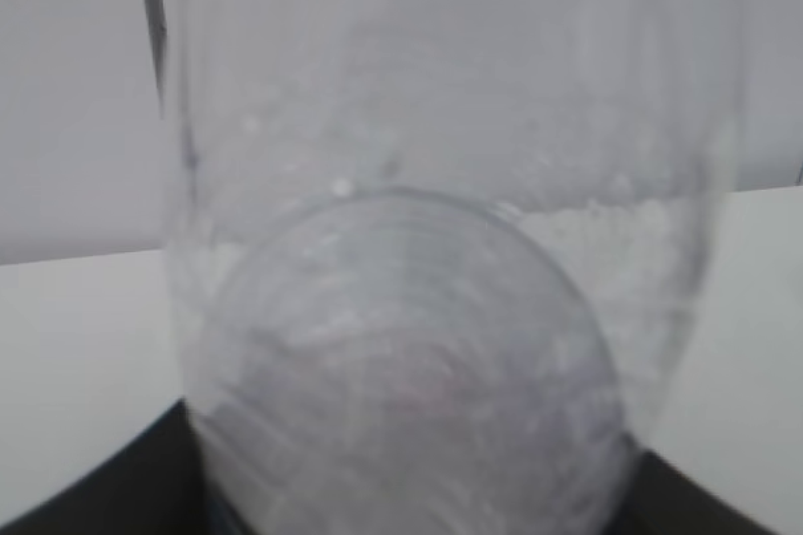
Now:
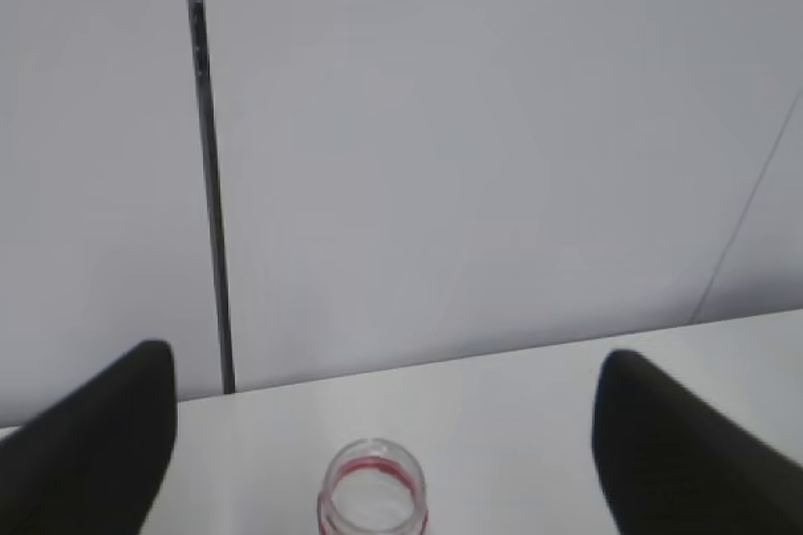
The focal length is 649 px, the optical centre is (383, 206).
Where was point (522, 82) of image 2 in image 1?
out of view
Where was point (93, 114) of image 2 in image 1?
out of view
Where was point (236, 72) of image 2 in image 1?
out of view
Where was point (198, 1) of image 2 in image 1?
out of view
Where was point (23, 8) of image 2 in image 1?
out of view
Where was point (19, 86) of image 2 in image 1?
out of view
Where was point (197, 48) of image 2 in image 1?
out of view
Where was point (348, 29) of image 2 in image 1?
out of view
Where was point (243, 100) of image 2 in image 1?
out of view
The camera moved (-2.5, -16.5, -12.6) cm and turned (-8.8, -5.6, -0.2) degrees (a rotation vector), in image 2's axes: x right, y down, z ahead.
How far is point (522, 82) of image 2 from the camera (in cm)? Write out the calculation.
In image 1: out of view, so can't triangulate
Depth by eye ~ 40.8 cm
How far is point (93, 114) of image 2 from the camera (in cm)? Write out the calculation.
In image 1: out of view, so can't triangulate
Depth by eye ~ 35.7 cm
